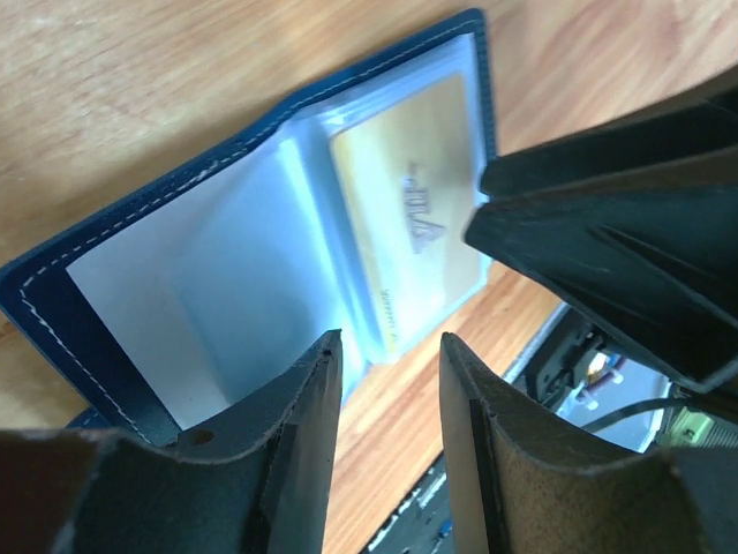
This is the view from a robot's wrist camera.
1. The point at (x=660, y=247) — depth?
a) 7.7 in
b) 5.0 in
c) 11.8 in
b
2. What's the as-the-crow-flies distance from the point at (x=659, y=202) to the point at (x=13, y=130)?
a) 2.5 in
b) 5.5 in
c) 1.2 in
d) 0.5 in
b
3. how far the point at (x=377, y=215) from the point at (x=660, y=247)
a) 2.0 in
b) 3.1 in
b
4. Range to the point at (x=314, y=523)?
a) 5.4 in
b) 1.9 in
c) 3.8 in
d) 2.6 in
c
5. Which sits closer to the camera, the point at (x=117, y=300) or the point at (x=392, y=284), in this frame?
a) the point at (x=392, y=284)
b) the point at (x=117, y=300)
b
